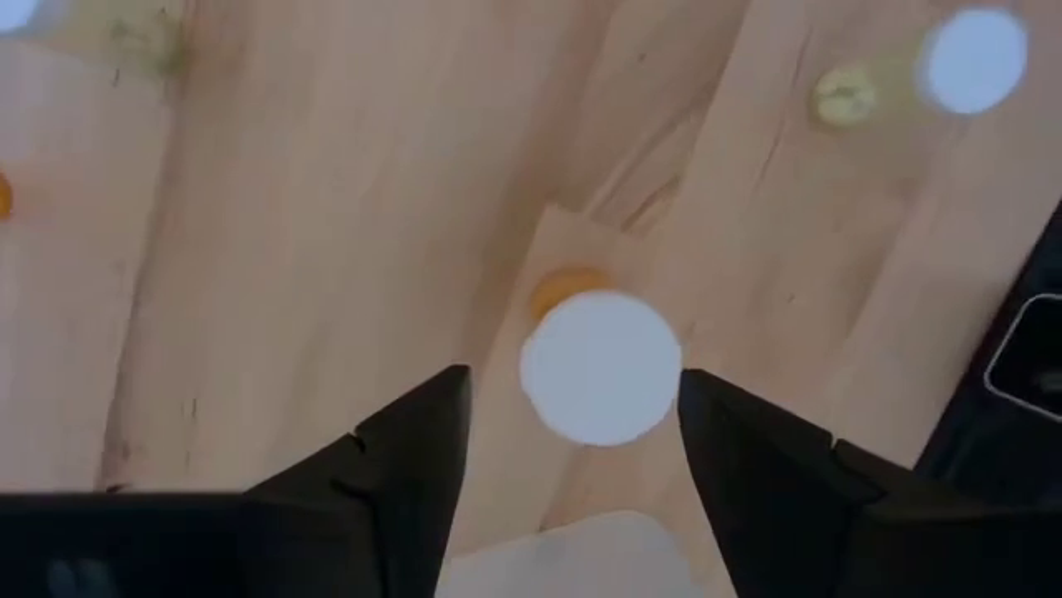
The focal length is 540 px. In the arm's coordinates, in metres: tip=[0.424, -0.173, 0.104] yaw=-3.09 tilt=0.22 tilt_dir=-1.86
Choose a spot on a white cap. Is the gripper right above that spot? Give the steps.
White cap: at (603, 351)
Spot straight below the gripper: (559, 349)
Error right in the image ≈ 0.012 m
Error up in the image ≈ -0.001 m
Image right, in the arm's axes = (cos(yaw), sin(yaw)) = (cos(-3.09), sin(-3.09)) = (-0.999, -0.052)
Image up, in the arm's axes = (-sin(yaw), cos(yaw)) = (0.052, -0.999)
Move = error right × image right + error up × image up = 0.012 × (-0.999, -0.052) + (-0.001) × (0.052, -0.999) = (-0.012, 0.000) m
Goal = tip + move = (0.424, -0.173) + (-0.012, 0.000) = (0.412, -0.173) m
Distance to move = √((-0.012)² + 0.000²) = 0.012 m
Lined up (within 0.02 m)? 0.012 < 0.02, so yes
